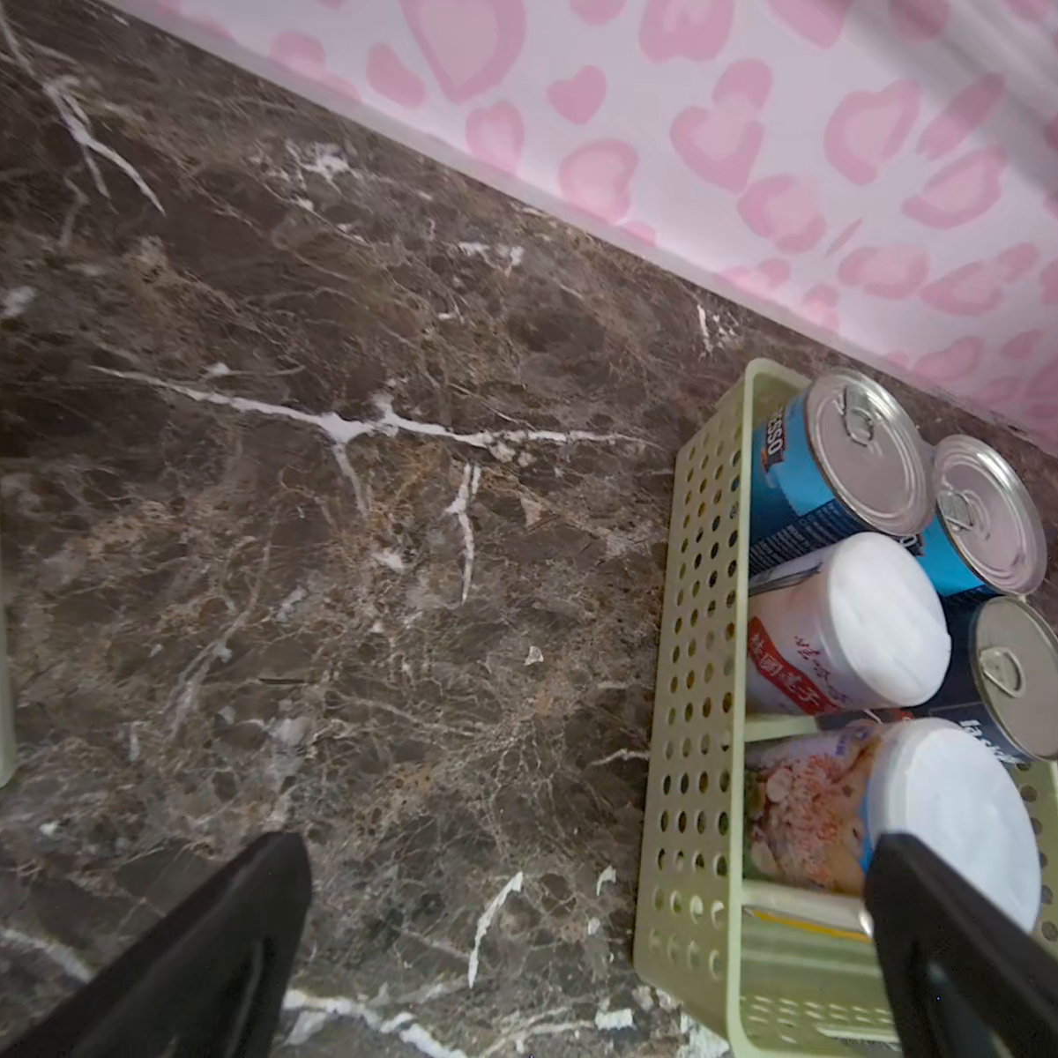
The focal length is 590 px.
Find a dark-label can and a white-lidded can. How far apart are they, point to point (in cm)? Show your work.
Dark-label can: pixel (838, 446), depth ≈ 28.0 cm
White-lidded can: pixel (849, 644), depth ≈ 22.7 cm
Gap in the image plane ≈ 8.0 cm
Depth gap = 28.0 − 22.7 = 5.3 cm
Distance = √(gap in the image plane² + depth gap²) = √(8.0² + 5.3²) = 9.6 cm
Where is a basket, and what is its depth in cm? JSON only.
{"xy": [778, 986], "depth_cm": 29.3}
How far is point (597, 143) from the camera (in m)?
0.384
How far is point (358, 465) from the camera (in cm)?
29.2
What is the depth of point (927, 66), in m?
0.343
